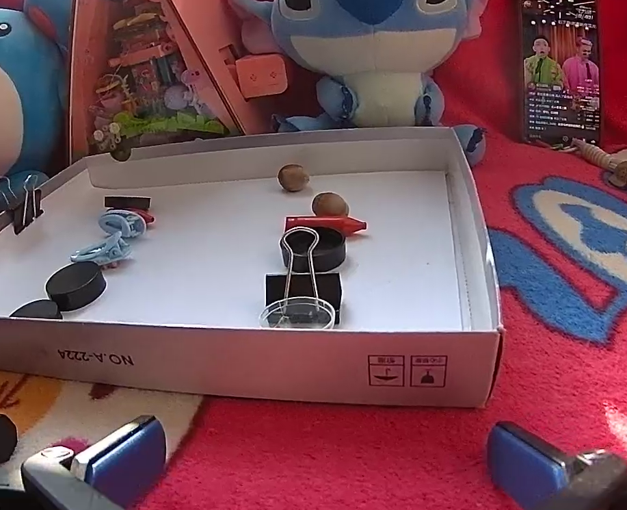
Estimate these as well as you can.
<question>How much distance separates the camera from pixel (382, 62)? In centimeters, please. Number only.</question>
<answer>34.7</answer>
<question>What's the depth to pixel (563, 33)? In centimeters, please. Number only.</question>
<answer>38.9</answer>
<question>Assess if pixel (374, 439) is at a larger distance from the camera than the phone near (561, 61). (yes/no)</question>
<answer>no</answer>
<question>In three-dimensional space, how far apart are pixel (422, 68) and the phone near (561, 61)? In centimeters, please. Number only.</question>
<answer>14.6</answer>
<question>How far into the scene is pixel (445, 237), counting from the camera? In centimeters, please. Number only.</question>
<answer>27.0</answer>
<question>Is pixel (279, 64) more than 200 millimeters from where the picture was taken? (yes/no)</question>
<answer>yes</answer>
